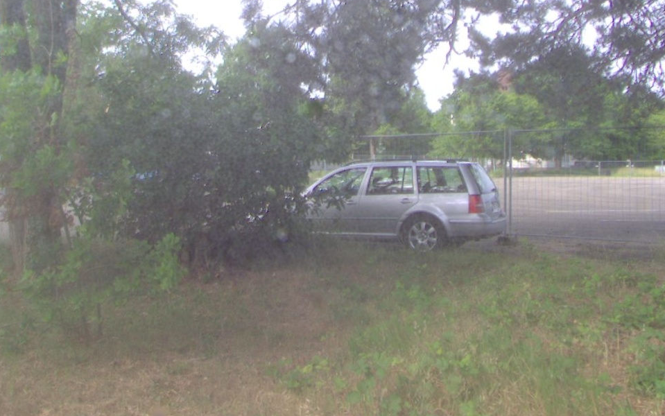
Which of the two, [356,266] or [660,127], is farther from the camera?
[660,127]

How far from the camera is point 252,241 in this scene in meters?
8.81

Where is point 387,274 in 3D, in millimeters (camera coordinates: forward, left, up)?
(8480, -644, -769)

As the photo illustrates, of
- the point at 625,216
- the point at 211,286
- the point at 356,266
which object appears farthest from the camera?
the point at 625,216

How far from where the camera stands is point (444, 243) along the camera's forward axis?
31.4ft

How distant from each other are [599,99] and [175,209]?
7.10 meters

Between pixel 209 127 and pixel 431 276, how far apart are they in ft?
10.8

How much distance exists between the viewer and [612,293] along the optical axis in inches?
270

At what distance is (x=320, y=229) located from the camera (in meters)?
9.04

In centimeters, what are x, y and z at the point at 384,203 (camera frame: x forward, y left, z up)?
(1083, -79, 7)

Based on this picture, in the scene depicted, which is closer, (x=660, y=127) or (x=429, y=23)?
(x=429, y=23)

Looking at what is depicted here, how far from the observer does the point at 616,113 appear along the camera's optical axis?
11.4 m

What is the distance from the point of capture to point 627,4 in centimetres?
1153

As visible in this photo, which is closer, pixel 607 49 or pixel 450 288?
pixel 450 288

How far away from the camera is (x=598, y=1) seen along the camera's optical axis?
10.7m

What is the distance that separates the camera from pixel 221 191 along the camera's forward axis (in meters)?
8.33

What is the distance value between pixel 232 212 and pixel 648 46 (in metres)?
6.95

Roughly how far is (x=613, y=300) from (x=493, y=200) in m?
4.73

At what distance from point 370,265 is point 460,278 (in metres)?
1.28

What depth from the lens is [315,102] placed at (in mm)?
9201

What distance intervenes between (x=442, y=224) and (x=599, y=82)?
3.35 metres

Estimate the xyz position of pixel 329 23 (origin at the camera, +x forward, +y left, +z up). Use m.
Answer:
(7.90, 0.05, 2.07)

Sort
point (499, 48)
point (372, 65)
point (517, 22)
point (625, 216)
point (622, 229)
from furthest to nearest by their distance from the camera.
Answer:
1. point (625, 216)
2. point (622, 229)
3. point (499, 48)
4. point (517, 22)
5. point (372, 65)
